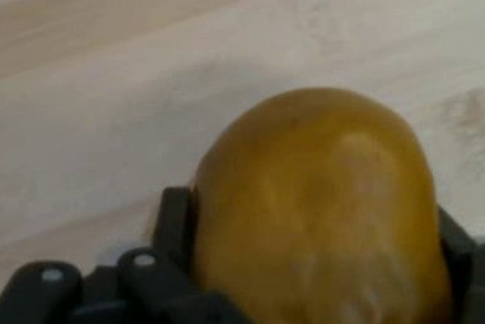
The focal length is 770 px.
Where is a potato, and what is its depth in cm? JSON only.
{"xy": [321, 211], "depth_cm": 14.4}
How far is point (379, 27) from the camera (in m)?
0.231
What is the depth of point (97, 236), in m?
0.217
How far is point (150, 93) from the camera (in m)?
0.229
